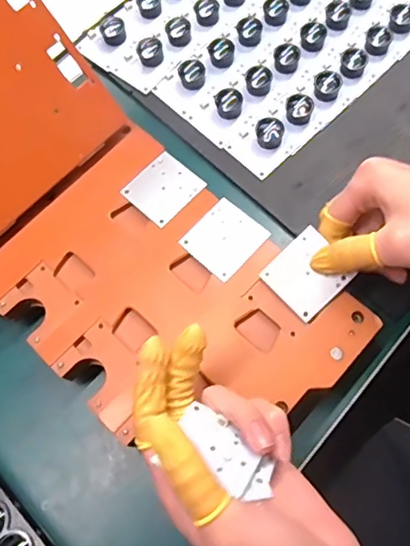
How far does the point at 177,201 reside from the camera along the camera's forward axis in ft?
1.253

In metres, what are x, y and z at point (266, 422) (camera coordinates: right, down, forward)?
(0.032, 0.077, 0.283)

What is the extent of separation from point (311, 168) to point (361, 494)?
0.274 metres

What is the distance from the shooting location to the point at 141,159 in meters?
0.398

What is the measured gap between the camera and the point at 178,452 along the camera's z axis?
23.9cm

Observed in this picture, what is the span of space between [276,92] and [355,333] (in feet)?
0.726

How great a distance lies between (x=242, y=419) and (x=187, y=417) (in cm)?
3.1

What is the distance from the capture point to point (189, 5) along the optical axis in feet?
1.565

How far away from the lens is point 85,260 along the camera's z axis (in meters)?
0.374

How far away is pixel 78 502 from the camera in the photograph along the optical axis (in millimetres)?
349

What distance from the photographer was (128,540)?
34.2 cm

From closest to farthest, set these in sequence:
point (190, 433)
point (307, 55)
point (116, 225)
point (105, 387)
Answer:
point (190, 433), point (105, 387), point (116, 225), point (307, 55)

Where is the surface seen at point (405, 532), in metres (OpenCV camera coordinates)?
(0.162, 0.208, 0.438)

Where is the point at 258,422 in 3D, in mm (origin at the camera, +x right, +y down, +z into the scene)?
(28, 77, 281)

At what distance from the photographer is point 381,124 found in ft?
1.418

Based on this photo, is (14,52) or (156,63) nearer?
(14,52)

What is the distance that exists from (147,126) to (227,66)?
0.291 ft

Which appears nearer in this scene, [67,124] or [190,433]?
[190,433]

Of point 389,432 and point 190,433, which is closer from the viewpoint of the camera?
point 190,433

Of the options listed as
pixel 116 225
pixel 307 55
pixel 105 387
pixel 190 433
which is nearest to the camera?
pixel 190 433

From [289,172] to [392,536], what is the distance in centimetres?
30.4

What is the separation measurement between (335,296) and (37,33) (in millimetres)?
261

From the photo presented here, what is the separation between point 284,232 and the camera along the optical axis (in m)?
0.404
